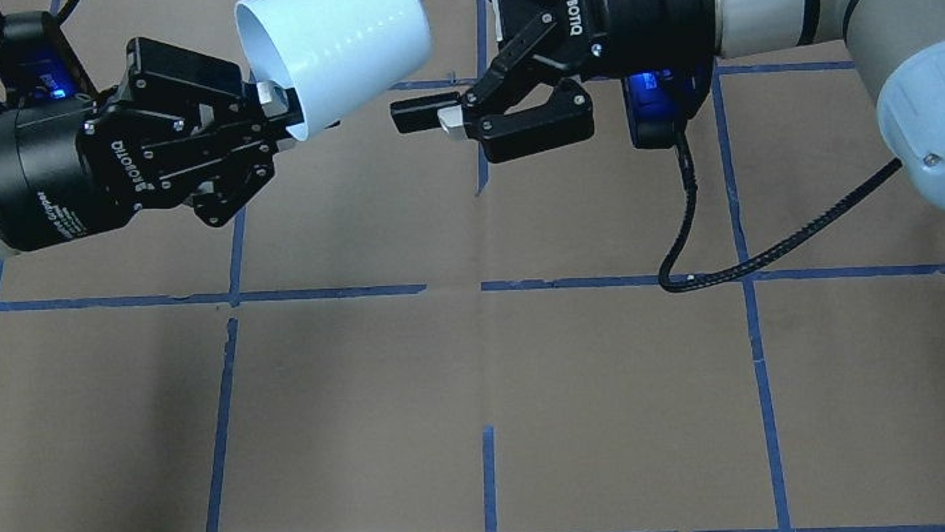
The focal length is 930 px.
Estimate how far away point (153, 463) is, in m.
0.83
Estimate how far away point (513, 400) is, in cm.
83.3
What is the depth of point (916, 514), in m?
0.78
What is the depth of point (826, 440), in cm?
80.5
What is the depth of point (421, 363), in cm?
85.9
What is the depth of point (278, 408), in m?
0.84
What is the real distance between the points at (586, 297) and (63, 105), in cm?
51.5
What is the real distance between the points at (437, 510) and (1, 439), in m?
0.40
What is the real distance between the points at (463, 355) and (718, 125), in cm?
35.6
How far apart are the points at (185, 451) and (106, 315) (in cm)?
16.5
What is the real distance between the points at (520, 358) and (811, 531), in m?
0.29
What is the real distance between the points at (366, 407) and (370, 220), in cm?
19.5
